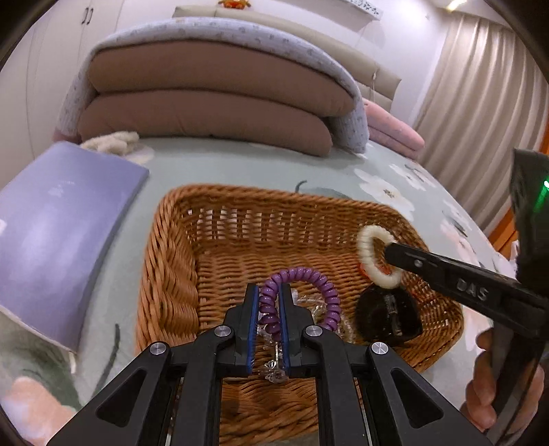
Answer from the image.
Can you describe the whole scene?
A brown woven basket holding a few small items sits on a bed with a pale floral cover, and a black gripper reaches in around a purple ring. Brown padded bedding is stacked behind it, a flat lavender object lies to the left, and a hand is visible at the right edge. Light-coloured curtains hang in the background.
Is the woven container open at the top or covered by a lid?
Open at the top
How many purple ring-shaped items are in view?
One
Determine whether the spot located at 212,103 is positioned at a distance of less than 5.8 inches from the camera. True or false?
false
